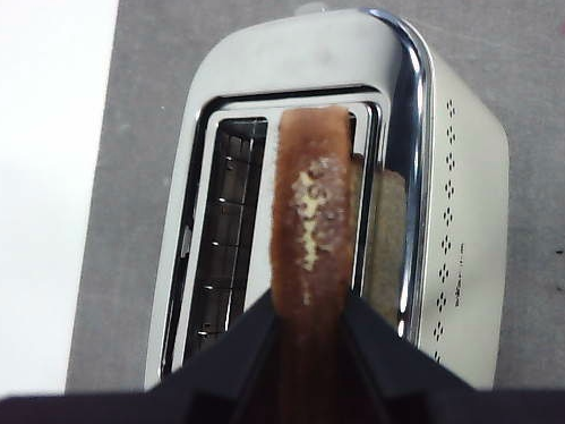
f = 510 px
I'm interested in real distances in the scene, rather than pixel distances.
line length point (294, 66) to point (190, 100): 8 cm.
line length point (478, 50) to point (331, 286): 35 cm.
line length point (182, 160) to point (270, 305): 21 cm.
